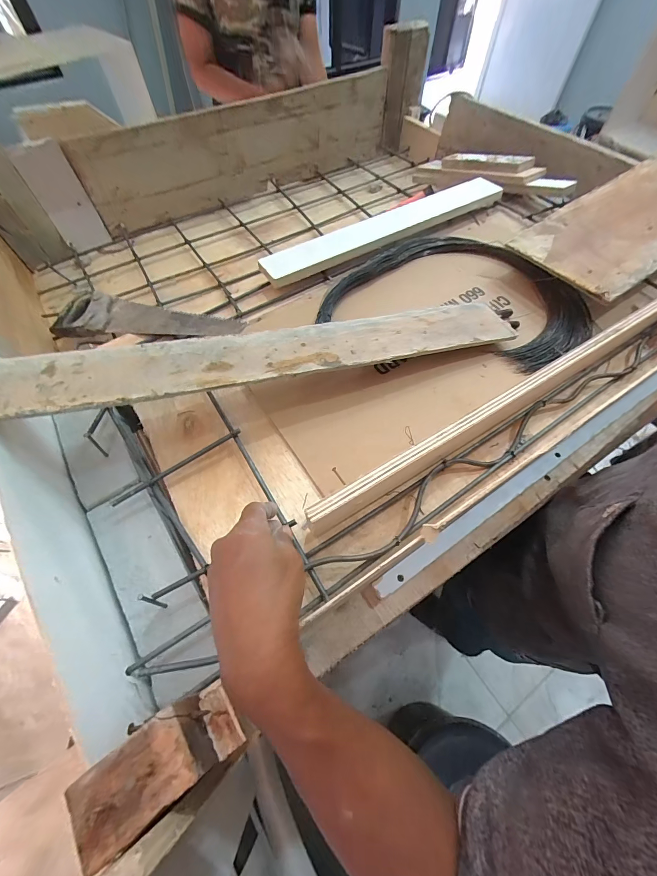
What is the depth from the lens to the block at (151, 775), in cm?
19.6
